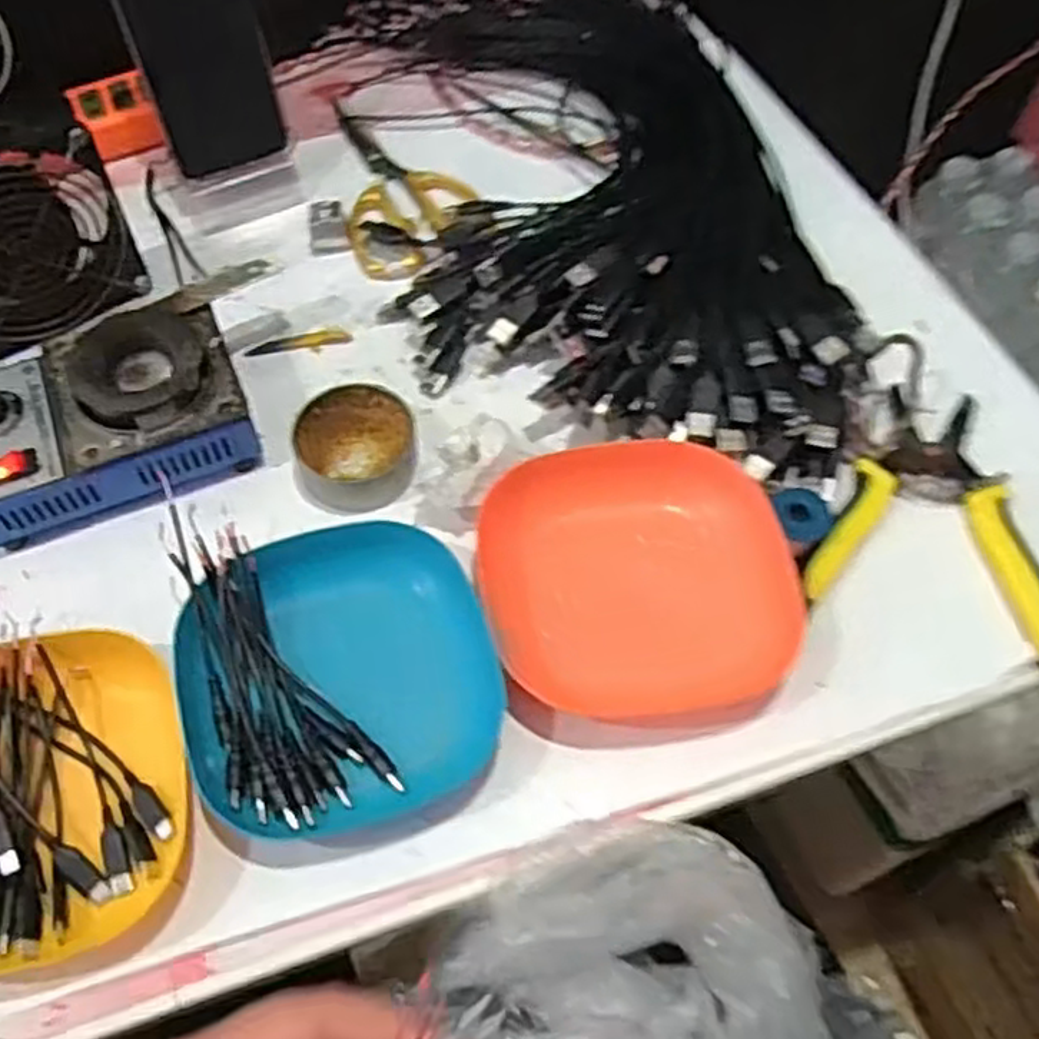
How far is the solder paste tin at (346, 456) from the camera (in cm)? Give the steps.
Edges: (356, 383), (355, 514)
True span across the view: about 7.0 cm
Span in the image = sqrt((356 - 355)^2 + (514 - 383)^2) = 131 px
Focal length: about 970 px
Distance = focal length * true span / span in the image = 970 * 7.0 / 131 = 51.8 cm
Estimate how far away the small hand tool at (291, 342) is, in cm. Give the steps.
Edges: (244, 354), (351, 333)
True span across the view: about 6.4 cm
Span in the image = sqrt((351 - 244)^2 + (354 - 333)^2) = 109 px
Distance = focal length * true span / span in the image = 970 * 6.4 / 109 = 57.0 cm
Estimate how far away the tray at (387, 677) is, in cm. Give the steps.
Edges: (174, 683), (504, 683)
True span across the view: about 15.1 cm
Span in the image = 504 - 174 = 330 px
Distance = focal length * true span / span in the image = 970 * 15.1 / 330 = 44.4 cm
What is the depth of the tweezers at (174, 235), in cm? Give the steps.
Edges: (146, 168), (202, 279)
True span across the view: about 8.1 cm
Span in the image = sqrt((202 - 146)^2 + (279 - 168)^2) = 124 px
Distance = focal length * true span / span in the image = 970 * 8.1 / 124 = 63.4 cm
